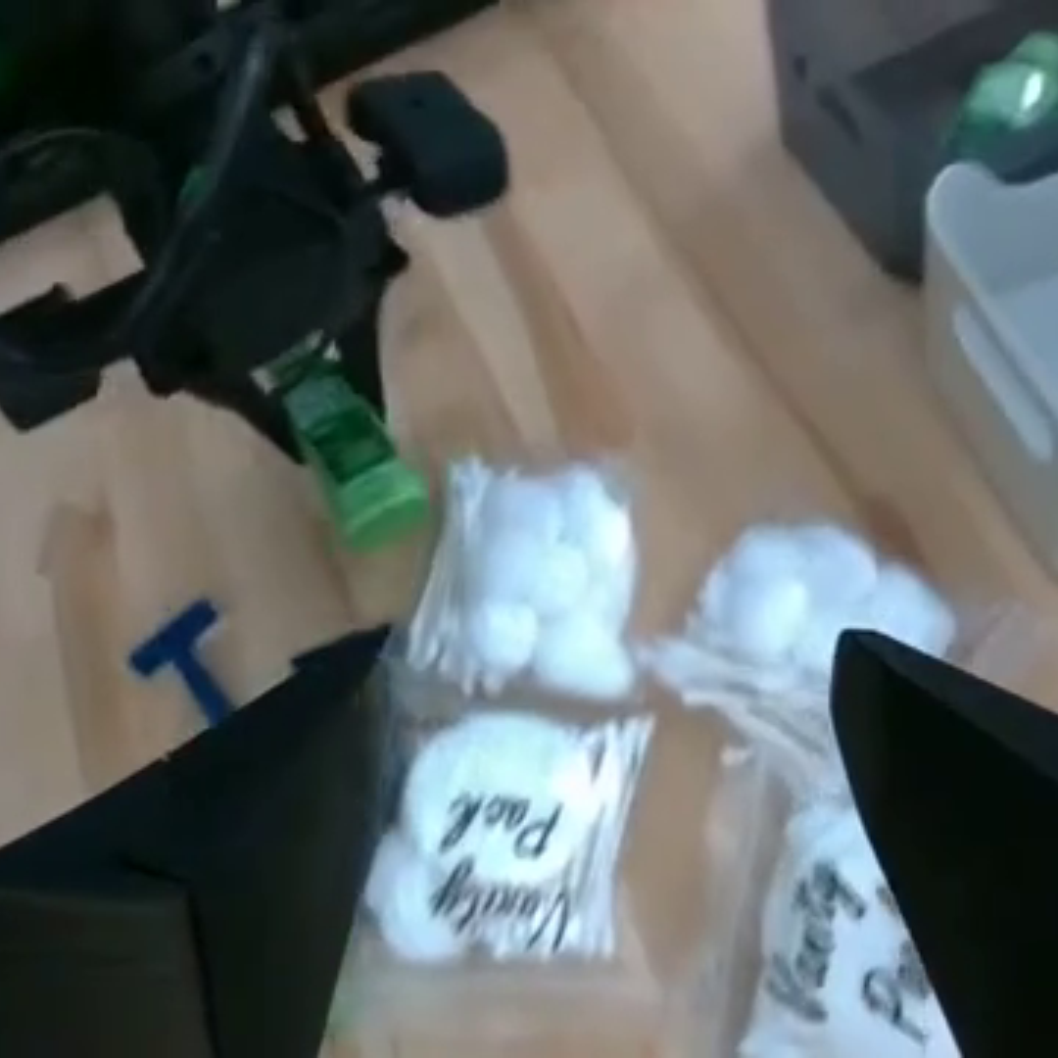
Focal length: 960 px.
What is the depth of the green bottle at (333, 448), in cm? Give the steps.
Actual span ~ 3.2 cm
Edges: (306, 461), (383, 426)
Span in the image = sqrt((383 - 306)**2 + (461 - 426)**2) = 85 px
Depth = focal length * actual span / span in the image = 960 * 3.2 / 85 = 36.1 cm
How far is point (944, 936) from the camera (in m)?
0.092
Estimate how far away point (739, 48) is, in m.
0.464
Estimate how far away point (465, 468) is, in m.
0.381
